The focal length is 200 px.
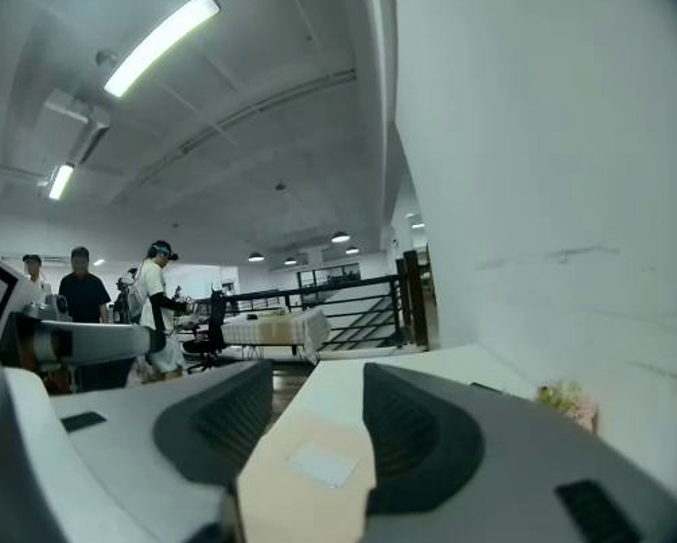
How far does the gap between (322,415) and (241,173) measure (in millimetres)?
4271

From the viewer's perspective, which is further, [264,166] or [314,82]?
[264,166]

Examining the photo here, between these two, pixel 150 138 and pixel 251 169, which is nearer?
pixel 150 138

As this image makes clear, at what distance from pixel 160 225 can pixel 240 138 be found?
11.264 ft

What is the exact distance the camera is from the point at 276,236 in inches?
190.41

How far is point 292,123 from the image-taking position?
8.445 feet

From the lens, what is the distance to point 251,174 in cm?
362.8

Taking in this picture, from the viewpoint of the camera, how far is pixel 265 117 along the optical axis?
2.334 meters

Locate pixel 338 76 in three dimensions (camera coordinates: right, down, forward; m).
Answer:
(0.062, -2.326, 1.811)

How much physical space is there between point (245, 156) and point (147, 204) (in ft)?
9.261

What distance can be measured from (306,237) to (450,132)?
14.629ft

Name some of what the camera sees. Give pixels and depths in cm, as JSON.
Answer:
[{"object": "railing", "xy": [342, 307], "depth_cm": 320.5}]

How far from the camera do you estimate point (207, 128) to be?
2.084 meters

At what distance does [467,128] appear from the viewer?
47.7 cm

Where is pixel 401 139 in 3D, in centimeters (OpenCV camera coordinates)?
(48.4, -95.6, 129.1)

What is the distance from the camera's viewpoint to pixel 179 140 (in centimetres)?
208.4

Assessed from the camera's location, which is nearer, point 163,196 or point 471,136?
point 471,136

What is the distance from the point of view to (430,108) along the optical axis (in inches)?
26.60
